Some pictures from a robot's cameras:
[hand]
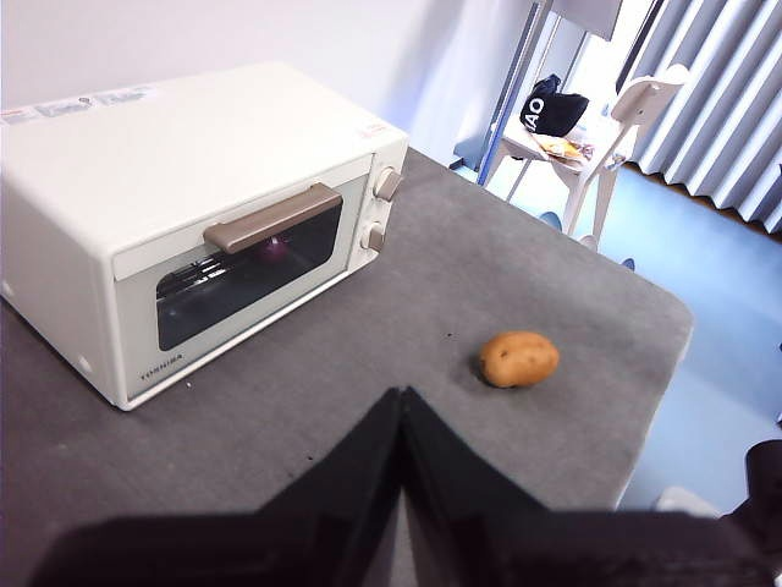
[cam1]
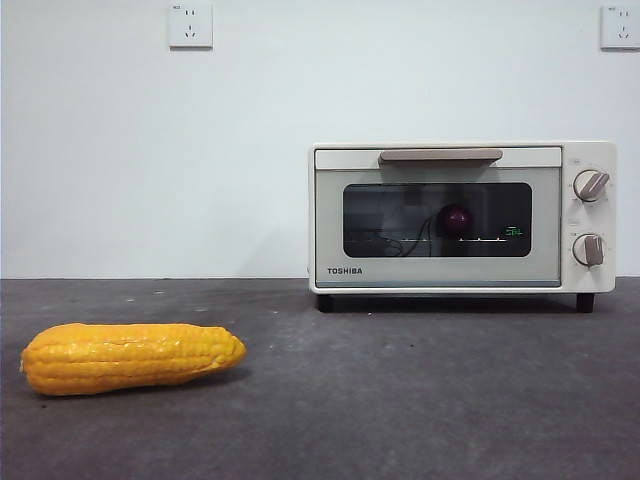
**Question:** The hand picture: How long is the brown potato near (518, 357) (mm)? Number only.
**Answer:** 90

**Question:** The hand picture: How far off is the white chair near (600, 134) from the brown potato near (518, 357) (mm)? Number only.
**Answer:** 1549

